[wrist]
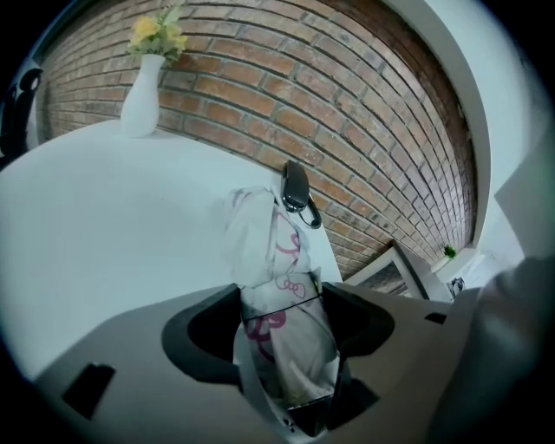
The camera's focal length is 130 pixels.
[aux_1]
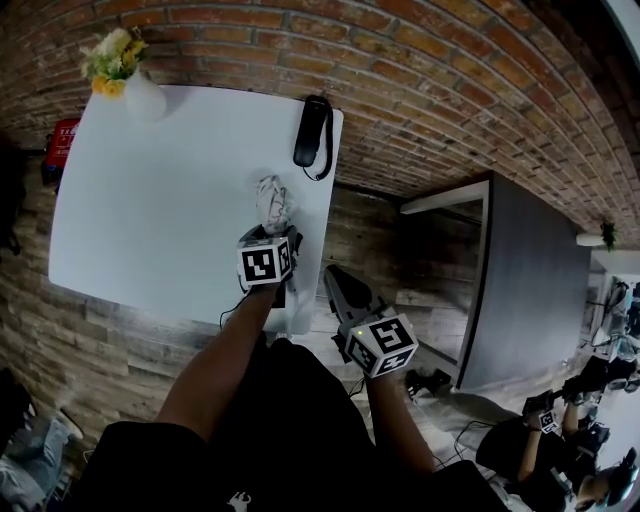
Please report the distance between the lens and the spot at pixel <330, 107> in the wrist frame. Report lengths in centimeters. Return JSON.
{"estimate_cm": 26.3}

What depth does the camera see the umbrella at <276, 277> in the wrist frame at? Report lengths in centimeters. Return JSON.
{"estimate_cm": 9.8}

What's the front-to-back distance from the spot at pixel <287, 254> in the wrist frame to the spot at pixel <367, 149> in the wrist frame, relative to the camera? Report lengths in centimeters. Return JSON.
{"estimate_cm": 21.9}

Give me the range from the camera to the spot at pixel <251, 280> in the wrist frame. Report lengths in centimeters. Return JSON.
{"estimate_cm": 9.8}

